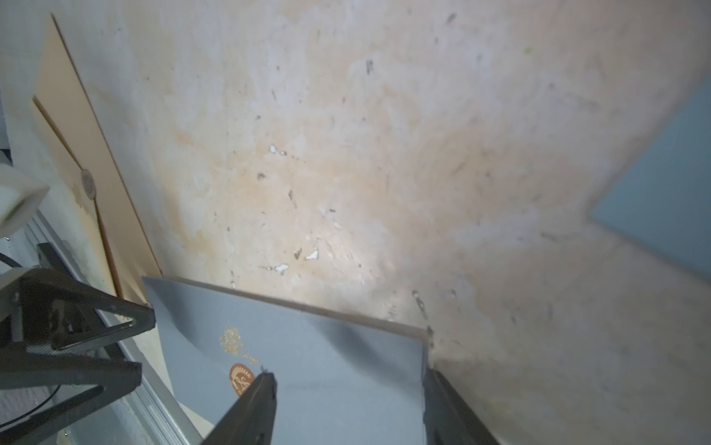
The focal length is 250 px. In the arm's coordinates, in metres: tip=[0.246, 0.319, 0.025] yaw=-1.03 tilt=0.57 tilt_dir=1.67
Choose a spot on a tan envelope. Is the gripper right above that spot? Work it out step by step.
Tan envelope: at (88, 154)
Going straight down, the gripper lands at: (366, 358)
Gap right in the image ≈ -0.259 m
Gap up in the image ≈ 0.086 m
Image right, in the arm's axes = (cos(yaw), sin(yaw)) = (cos(-1.03), sin(-1.03)) = (0.515, -0.857)
Image up, in the arm's axes = (-sin(yaw), cos(yaw)) = (0.857, 0.515)
Move = gap right × image right + gap up × image up = -0.259 × (0.515, -0.857) + 0.086 × (0.857, 0.515) = (-0.060, 0.266) m
Target = tip + move = (0.246, 0.319) + (-0.060, 0.266) = (0.186, 0.585) m
Distance to move = √((-0.060)² + 0.266²) = 0.273 m
Lined up (within 0.02 m)? 0.273 ≥ 0.02, so no
